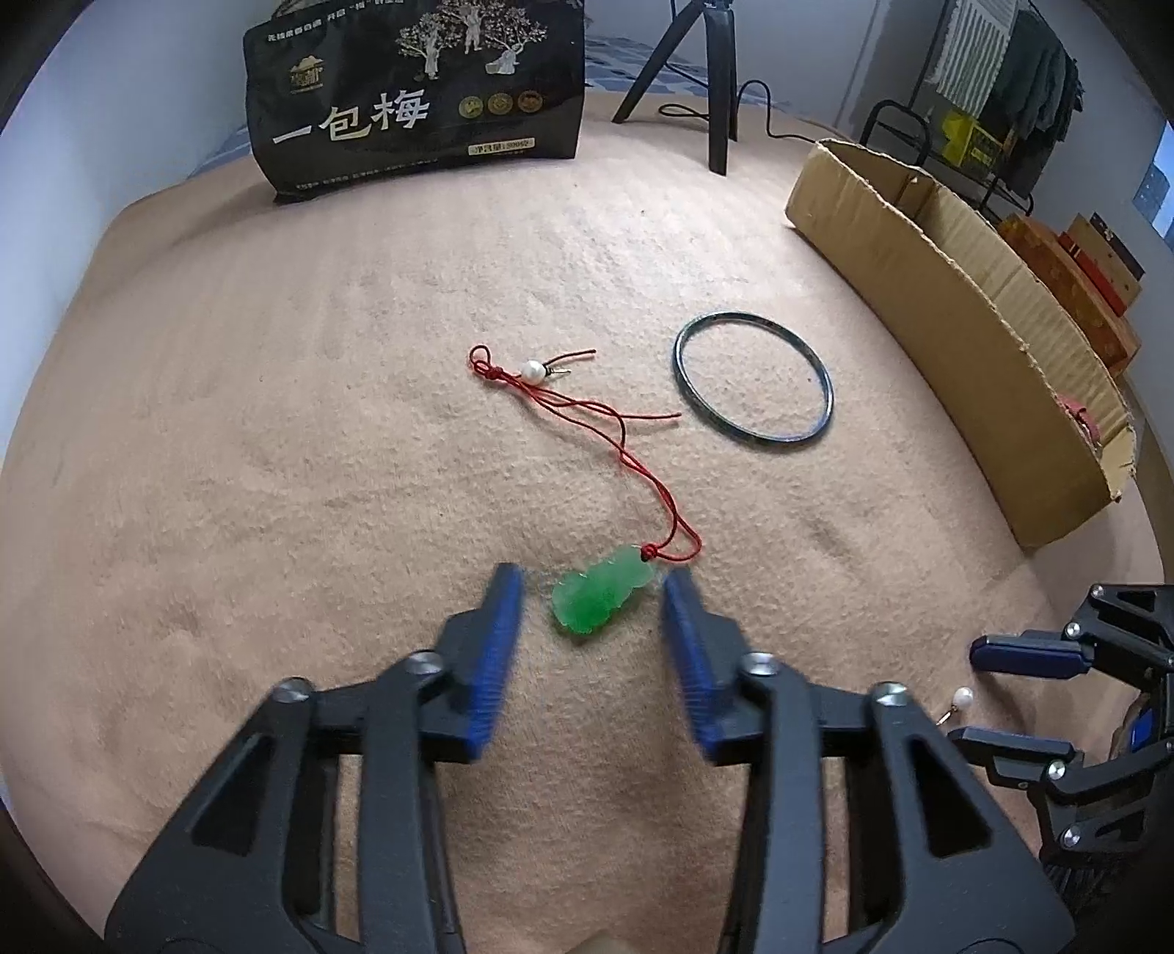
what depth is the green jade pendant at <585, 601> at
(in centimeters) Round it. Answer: That's 12 cm.
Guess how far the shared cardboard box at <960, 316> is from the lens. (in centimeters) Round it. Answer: Estimated at 15 cm.
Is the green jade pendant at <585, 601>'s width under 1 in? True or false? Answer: True
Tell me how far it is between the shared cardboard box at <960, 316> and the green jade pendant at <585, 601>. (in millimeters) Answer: ~205 mm
